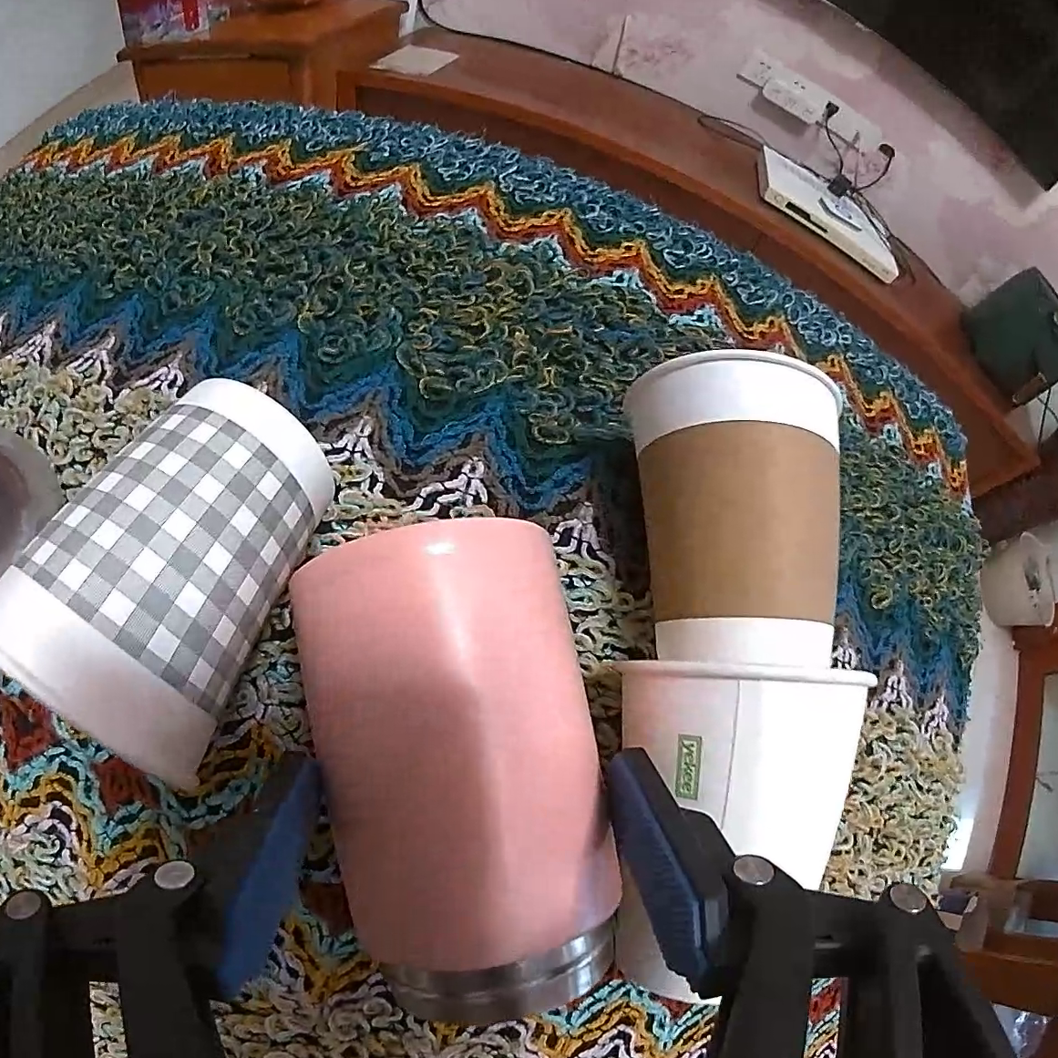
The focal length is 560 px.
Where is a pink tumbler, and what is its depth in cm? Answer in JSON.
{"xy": [439, 668], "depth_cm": 9.9}
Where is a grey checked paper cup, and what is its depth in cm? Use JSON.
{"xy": [130, 614], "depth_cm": 9.6}
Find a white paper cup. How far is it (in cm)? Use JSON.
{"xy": [754, 745], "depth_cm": 10.5}
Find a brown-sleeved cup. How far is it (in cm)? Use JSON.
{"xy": [733, 429], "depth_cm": 12.5}
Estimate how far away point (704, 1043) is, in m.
0.14
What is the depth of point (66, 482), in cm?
15.5
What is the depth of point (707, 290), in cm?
21.5
